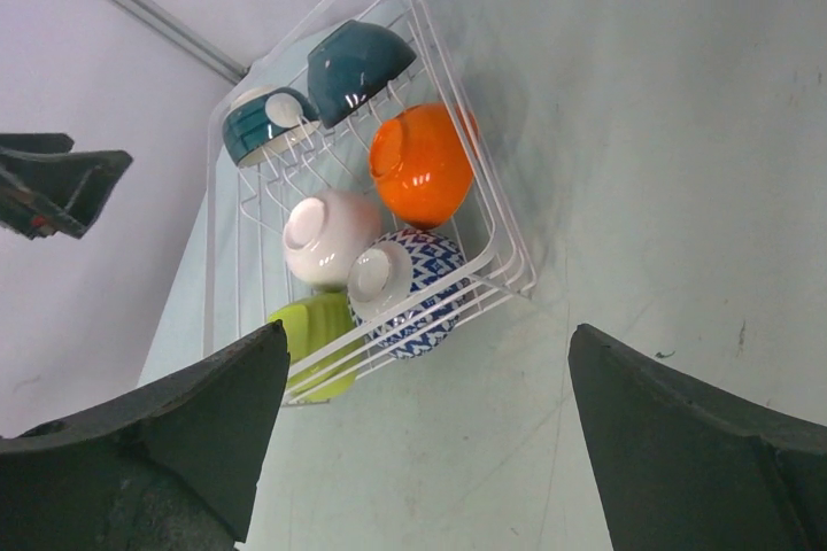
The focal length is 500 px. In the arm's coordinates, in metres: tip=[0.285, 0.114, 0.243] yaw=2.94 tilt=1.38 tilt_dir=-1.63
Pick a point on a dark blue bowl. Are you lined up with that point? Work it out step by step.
Dark blue bowl: pixel (362, 56)
Where the gripper would land, going straight down: (643, 425)
Gap right in the image ≈ -0.168 m
Gap up in the image ≈ 0.341 m
Image right, in the arm's axes = (cos(yaw), sin(yaw)) = (cos(2.94), sin(2.94)) = (-0.980, 0.200)
Image up, in the arm's axes = (-sin(yaw), cos(yaw)) = (-0.200, -0.980)
Move = gap right × image right + gap up × image up = -0.168 × (-0.980, 0.200) + 0.341 × (-0.200, -0.980) = (0.096, -0.368) m
Goal = tip + move = (0.285, 0.114) + (0.096, -0.368) = (0.381, -0.254) m
Distance to move = √(0.096² + (-0.368)²) = 0.380 m
Lined up (within 0.02 m)? 0.380 ≥ 0.02, so no
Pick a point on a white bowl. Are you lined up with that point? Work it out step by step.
White bowl: pixel (332, 230)
Where the gripper would land, going straight down: (643, 425)
Gap right in the image ≈ -0.228 m
Gap up in the image ≈ 0.188 m
Image right, in the arm's axes = (cos(yaw), sin(yaw)) = (cos(2.94), sin(2.94)) = (-0.980, 0.200)
Image up, in the arm's axes = (-sin(yaw), cos(yaw)) = (-0.200, -0.980)
Move = gap right × image right + gap up × image up = -0.228 × (-0.980, 0.200) + 0.188 × (-0.200, -0.980) = (0.186, -0.230) m
Goal = tip + move = (0.285, 0.114) + (0.186, -0.230) = (0.471, -0.116) m
Distance to move = √(0.186² + (-0.230)²) = 0.296 m
Lined up (within 0.02 m)? 0.296 ≥ 0.02, so no
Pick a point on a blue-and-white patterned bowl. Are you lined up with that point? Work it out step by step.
Blue-and-white patterned bowl: pixel (412, 257)
Where the gripper would land, going straight down: (643, 425)
Gap right in the image ≈ -0.137 m
Gap up in the image ≈ 0.134 m
Image right, in the arm's axes = (cos(yaw), sin(yaw)) = (cos(2.94), sin(2.94)) = (-0.980, 0.200)
Image up, in the arm's axes = (-sin(yaw), cos(yaw)) = (-0.200, -0.980)
Move = gap right × image right + gap up × image up = -0.137 × (-0.980, 0.200) + 0.134 × (-0.200, -0.980) = (0.107, -0.159) m
Goal = tip + move = (0.285, 0.114) + (0.107, -0.159) = (0.392, -0.045) m
Distance to move = √(0.107² + (-0.159)²) = 0.192 m
Lined up (within 0.02 m)? 0.192 ≥ 0.02, so no
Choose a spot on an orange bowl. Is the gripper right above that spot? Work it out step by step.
Orange bowl: pixel (416, 160)
Where the gripper would land, going straight down: (643, 425)
Gap right in the image ≈ -0.118 m
Gap up in the image ≈ 0.210 m
Image right, in the arm's axes = (cos(yaw), sin(yaw)) = (cos(2.94), sin(2.94)) = (-0.980, 0.200)
Image up, in the arm's axes = (-sin(yaw), cos(yaw)) = (-0.200, -0.980)
Move = gap right × image right + gap up × image up = -0.118 × (-0.980, 0.200) + 0.210 × (-0.200, -0.980) = (0.074, -0.229) m
Goal = tip + move = (0.285, 0.114) + (0.074, -0.229) = (0.359, -0.115) m
Distance to move = √(0.074² + (-0.229)²) = 0.241 m
Lined up (within 0.02 m)? 0.241 ≥ 0.02, so no
